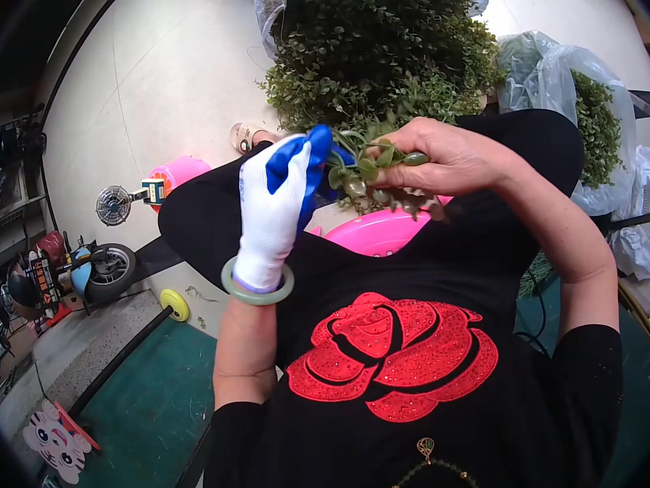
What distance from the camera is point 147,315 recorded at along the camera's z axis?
1076 mm

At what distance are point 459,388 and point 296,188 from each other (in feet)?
0.657

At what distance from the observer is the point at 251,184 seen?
0.185 meters

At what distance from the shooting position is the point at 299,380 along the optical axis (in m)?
0.200

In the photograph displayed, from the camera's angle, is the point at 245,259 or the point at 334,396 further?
the point at 245,259

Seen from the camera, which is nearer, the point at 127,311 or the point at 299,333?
the point at 299,333

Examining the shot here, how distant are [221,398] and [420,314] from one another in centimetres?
24.5

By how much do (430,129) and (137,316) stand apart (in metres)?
1.461

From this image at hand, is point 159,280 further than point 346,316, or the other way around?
point 159,280

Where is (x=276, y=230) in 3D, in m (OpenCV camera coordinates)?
(-0.037, -0.010, 0.189)

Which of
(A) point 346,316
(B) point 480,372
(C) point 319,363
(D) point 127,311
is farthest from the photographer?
(D) point 127,311

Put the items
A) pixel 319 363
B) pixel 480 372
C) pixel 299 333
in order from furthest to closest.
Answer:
pixel 299 333 → pixel 319 363 → pixel 480 372

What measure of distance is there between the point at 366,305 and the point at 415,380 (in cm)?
11.2

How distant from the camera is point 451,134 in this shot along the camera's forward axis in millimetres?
157

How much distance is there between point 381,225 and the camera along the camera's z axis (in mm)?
451

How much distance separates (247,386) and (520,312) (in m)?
0.888

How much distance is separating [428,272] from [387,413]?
0.240m

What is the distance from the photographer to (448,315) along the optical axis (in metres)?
0.209

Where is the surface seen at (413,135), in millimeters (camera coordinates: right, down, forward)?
(66, -81, 166)

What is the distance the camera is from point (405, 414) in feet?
0.525

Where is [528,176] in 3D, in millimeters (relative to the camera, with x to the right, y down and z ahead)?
(171, -56, 152)

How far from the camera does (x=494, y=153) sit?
15.2 centimetres

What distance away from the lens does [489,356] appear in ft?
0.509
